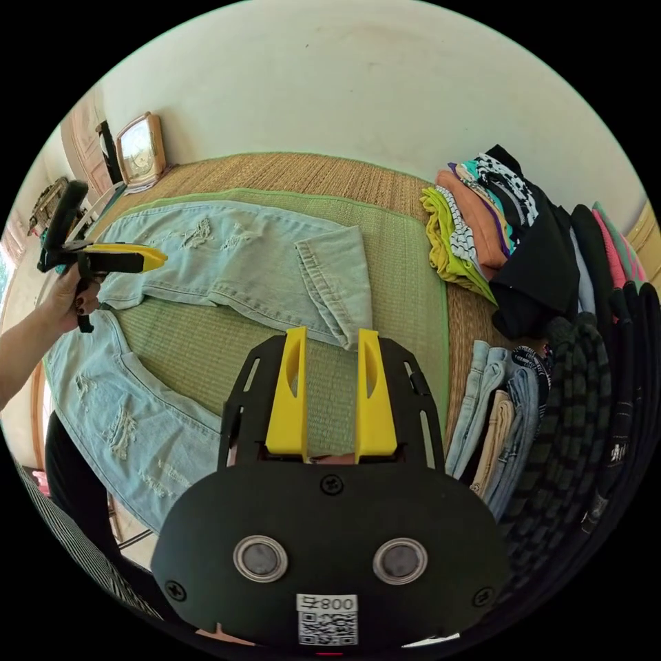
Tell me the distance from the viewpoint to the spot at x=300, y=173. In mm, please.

399 millimetres from the camera.

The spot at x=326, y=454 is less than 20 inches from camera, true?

yes

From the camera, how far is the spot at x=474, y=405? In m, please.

It's roughly 0.213 metres from the lens.

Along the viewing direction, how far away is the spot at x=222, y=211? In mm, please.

Somewhere near 316 millimetres.

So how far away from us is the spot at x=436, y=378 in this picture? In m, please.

Its depth is about 0.241 metres.

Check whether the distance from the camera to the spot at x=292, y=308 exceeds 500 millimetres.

no

